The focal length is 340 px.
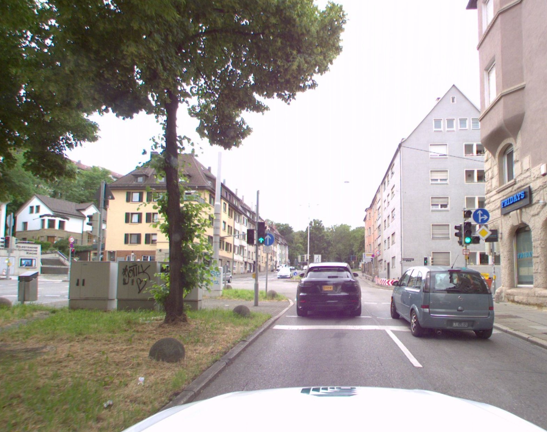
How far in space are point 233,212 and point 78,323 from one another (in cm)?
5524

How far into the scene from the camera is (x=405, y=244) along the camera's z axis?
31.4 metres

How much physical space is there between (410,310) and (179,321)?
5095 millimetres

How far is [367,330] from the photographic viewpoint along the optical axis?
730 cm

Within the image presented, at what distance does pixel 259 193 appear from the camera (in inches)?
524

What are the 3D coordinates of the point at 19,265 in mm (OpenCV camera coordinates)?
(-25613, 5362, 38675)

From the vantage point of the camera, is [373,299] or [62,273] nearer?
[373,299]

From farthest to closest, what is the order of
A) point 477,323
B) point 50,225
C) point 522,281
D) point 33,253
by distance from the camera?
point 50,225 → point 33,253 → point 522,281 → point 477,323

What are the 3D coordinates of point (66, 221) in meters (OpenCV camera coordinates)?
(-34.86, 1.43, 64.73)

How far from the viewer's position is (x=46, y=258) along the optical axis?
45.6 meters

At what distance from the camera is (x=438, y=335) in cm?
647

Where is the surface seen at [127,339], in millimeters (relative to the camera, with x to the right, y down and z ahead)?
(-2415, 2086, 5929)

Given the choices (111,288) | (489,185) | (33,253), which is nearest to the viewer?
(111,288)

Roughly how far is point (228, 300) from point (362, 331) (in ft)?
25.6

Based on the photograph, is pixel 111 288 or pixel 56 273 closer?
pixel 111 288

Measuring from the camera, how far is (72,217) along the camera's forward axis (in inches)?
2589

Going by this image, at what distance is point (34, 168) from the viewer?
7867 millimetres

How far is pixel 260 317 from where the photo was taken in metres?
8.90

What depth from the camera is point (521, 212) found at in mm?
11019

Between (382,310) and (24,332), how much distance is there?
909cm

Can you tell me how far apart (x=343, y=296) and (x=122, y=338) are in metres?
5.46

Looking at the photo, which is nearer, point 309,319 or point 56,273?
point 309,319

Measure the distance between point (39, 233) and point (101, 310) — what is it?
209 ft
